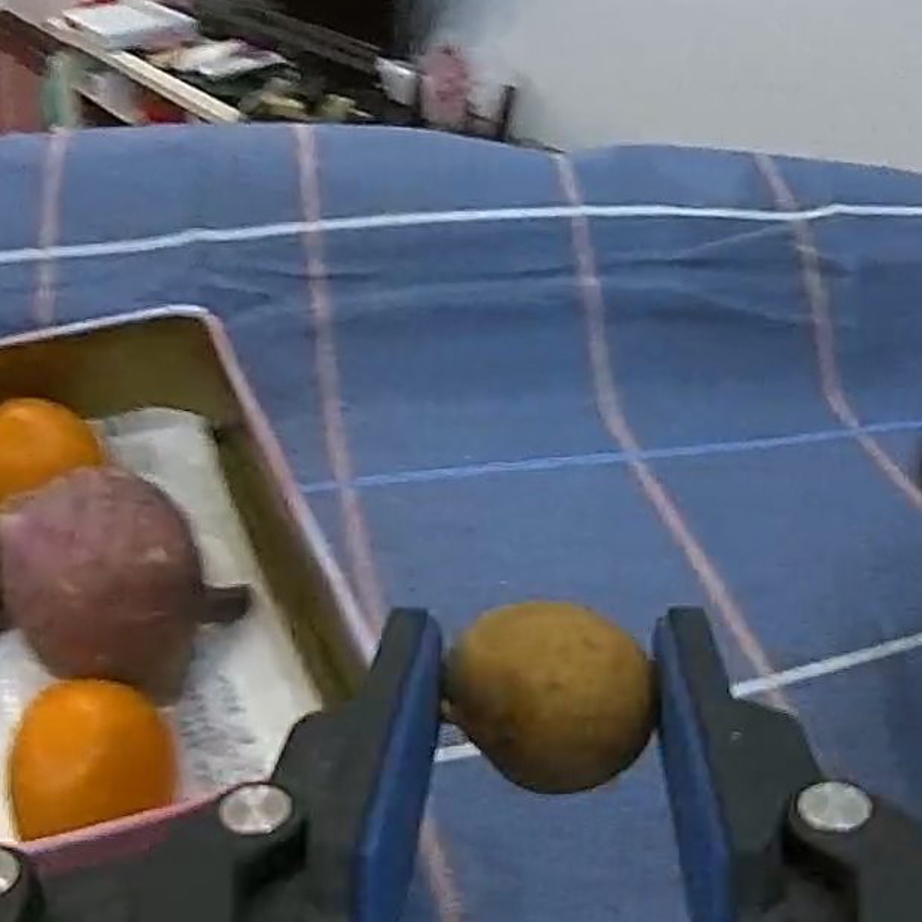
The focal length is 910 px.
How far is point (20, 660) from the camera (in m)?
0.184
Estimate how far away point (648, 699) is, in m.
0.112
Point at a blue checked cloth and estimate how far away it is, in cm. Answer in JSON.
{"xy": [633, 379], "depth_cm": 30.7}
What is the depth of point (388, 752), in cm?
9.0
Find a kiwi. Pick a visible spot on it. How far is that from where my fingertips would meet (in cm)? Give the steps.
Where the fingertips would meet: pixel (544, 645), depth ~ 13.1 cm
Kiwi: pixel (551, 688), depth ~ 10.9 cm
Forward = object depth - fingertip depth = 10.9 - 13.1 = -2.2 cm
Right of the fingertips ~ 0.1 cm
Down from the fingertips ~ 0.0 cm
Distance = sqrt(forward**2 + right**2 + down**2) = sqrt((-2.2)**2 + 0.1**2 + 0.0**2) = 2.2 cm
